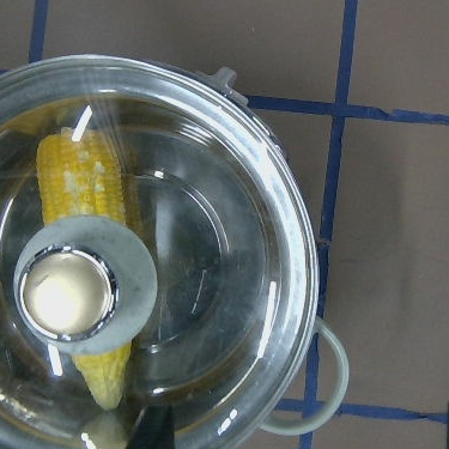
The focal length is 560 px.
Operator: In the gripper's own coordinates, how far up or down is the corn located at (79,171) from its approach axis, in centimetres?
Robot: You'd move 7.1 cm up.
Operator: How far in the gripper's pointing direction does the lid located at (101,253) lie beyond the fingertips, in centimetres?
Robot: About 10.6 cm, forward only.
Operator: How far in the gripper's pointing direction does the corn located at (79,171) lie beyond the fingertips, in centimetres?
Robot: About 19.0 cm, forward only.
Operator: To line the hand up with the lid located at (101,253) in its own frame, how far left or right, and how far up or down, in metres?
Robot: It's 0.091 m to the left and 0.033 m up.
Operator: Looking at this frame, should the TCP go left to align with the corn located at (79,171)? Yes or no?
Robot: Yes.
